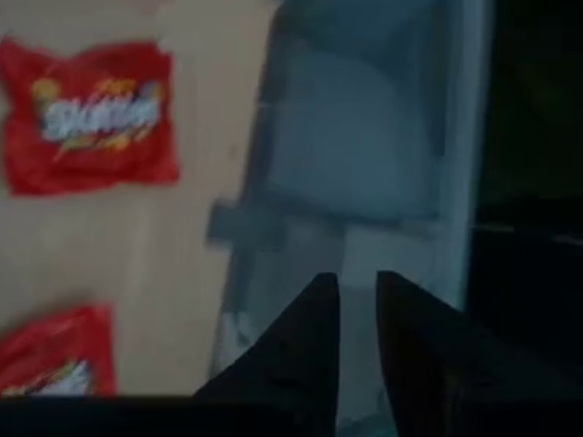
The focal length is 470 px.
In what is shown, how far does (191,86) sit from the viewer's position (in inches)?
10.25

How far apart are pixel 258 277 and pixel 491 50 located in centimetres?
45.9

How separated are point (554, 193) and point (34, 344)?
2.022ft

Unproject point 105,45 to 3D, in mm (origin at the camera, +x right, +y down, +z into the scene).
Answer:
(-88, -82, 224)

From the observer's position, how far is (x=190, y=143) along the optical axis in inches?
10.45

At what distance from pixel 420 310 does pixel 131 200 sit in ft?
0.651

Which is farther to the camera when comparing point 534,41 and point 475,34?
point 534,41

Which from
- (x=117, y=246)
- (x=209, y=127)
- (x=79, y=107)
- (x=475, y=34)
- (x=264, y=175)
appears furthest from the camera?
(x=264, y=175)

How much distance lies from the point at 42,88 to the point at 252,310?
18.4 centimetres

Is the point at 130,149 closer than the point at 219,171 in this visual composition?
Yes

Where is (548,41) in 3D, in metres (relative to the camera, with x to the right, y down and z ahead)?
(0.300, -0.206, 0.533)

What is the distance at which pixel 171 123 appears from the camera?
248mm

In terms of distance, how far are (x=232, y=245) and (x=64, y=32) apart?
14.7cm

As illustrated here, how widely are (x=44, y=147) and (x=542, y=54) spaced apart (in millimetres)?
548

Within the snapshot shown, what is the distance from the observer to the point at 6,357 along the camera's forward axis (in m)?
0.205

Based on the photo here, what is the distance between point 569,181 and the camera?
0.576 metres

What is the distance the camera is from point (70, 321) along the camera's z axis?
8.74 inches

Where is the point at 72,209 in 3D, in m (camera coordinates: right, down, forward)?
(-0.104, -0.005, 0.227)

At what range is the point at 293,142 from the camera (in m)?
0.318

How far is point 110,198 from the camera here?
0.239 m

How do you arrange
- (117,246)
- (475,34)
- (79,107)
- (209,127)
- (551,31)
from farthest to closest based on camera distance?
(551,31) > (209,127) > (117,246) > (79,107) > (475,34)

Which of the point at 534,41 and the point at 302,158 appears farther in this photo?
the point at 534,41

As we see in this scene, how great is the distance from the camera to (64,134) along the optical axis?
0.671 ft
